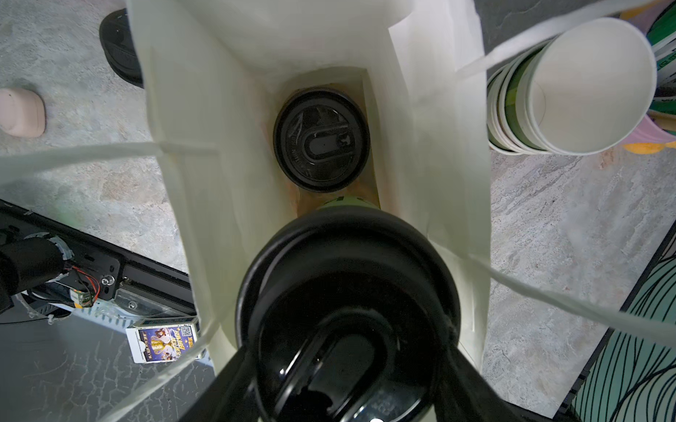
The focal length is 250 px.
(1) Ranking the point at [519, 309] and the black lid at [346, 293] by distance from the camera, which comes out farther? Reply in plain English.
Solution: It's the point at [519, 309].
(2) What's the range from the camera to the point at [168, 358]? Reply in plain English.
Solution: Somewhere near 0.393 m.
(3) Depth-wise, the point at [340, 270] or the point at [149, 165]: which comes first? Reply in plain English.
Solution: Closer: the point at [340, 270]
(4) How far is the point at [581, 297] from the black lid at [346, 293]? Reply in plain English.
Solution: About 0.499 m, straight-line.
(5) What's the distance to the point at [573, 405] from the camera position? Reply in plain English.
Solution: I'd estimate 0.433 m.
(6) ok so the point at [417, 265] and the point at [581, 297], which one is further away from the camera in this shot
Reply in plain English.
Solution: It's the point at [581, 297].
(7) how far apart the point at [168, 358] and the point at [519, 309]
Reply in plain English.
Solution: 0.553 m
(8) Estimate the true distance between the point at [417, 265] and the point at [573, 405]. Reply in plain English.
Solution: Close to 0.614 m.
